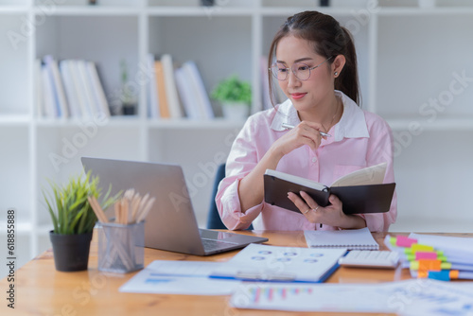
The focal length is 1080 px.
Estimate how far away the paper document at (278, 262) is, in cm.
220.3
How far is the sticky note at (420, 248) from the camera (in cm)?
221.5
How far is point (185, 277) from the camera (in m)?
2.120
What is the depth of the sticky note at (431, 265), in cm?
214.3
